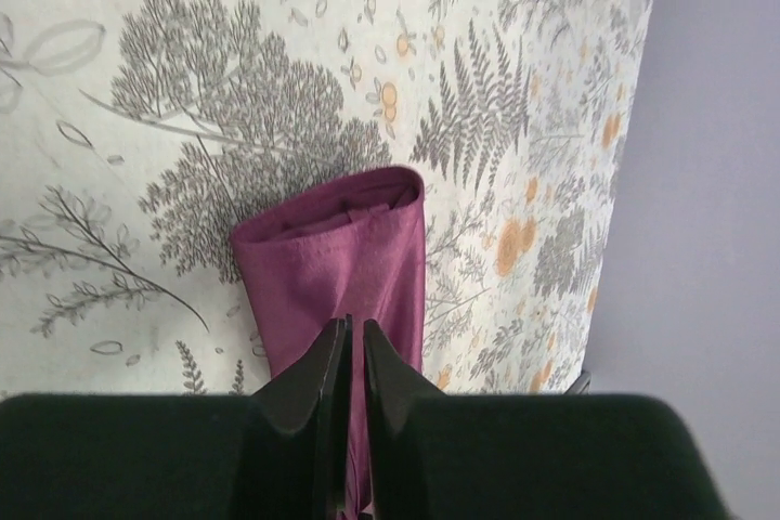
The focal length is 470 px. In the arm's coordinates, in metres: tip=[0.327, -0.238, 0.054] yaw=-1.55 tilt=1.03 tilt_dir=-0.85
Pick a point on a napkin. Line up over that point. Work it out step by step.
Napkin: pixel (333, 255)
Going straight down, the gripper lands at: (317, 311)
Error right in the picture ~ 0.003 m
Error up in the picture ~ 0.020 m
Picture right, in the arm's axes = (cos(yaw), sin(yaw)) = (cos(-1.55), sin(-1.55)) = (0.021, -1.000)
Picture up, in the arm's axes = (-sin(yaw), cos(yaw)) = (1.000, 0.021)
Move = error right * picture right + error up * picture up = 0.003 * (0.021, -1.000) + 0.020 * (1.000, 0.021) = (0.020, -0.003) m
Goal = tip + move = (0.327, -0.238) + (0.020, -0.003) = (0.347, -0.241) m
Distance to move = sqrt(0.020**2 + (-0.003)**2) = 0.02022 m
Already lined up (within 0.02 m)? 0.02022 >= 0.02, so no
